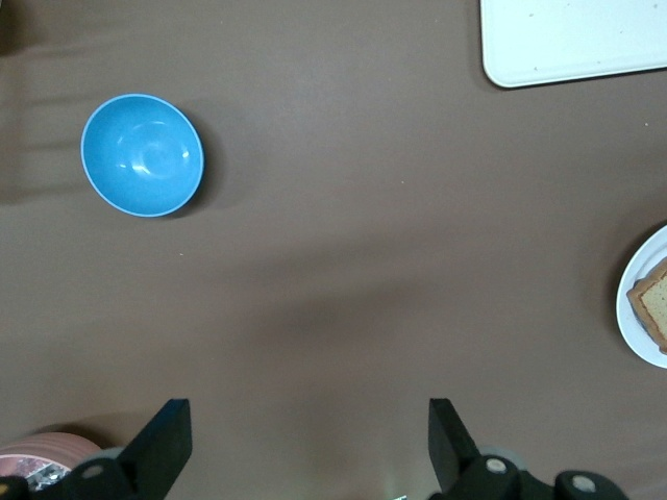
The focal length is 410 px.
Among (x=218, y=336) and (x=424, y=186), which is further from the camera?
(x=218, y=336)

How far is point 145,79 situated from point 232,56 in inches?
4.34

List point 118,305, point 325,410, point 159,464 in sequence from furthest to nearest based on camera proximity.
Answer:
point 325,410 → point 118,305 → point 159,464

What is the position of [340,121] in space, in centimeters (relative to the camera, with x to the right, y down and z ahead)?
(0.4, -16.6, 50.3)

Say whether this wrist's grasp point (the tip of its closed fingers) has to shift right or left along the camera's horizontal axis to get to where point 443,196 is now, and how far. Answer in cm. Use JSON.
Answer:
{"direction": "right", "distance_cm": 15.0}

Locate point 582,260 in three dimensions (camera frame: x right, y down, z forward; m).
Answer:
(0.340, 0.009, 0.555)

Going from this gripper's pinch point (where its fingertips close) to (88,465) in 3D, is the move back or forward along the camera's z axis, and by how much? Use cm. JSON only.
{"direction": "back", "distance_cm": 5.9}

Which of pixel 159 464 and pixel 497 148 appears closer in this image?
pixel 159 464

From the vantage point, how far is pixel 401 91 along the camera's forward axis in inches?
19.58

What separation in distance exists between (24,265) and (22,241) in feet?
0.107

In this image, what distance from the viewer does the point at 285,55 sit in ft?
1.587

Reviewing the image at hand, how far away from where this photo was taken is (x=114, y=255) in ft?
1.748

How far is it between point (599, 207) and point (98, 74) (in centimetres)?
66.1

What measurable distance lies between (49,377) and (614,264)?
81.3 cm

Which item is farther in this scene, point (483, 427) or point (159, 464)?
point (483, 427)

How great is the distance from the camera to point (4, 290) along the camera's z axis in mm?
539

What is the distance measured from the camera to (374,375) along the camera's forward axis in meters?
0.586

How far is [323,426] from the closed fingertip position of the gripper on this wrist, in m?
0.481

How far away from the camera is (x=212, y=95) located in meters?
0.491

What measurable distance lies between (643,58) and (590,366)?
1.376 feet

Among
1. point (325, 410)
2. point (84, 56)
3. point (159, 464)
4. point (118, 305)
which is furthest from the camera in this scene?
point (325, 410)

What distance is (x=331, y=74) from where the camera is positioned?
49.0 cm

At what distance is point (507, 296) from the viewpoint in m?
0.564

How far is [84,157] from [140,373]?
30.5cm

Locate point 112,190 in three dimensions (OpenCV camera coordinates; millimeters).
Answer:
(-266, -76, 475)

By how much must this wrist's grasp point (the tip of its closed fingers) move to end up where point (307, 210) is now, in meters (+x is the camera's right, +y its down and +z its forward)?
(-0.027, -0.119, 0.364)

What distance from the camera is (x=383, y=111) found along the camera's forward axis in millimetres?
502
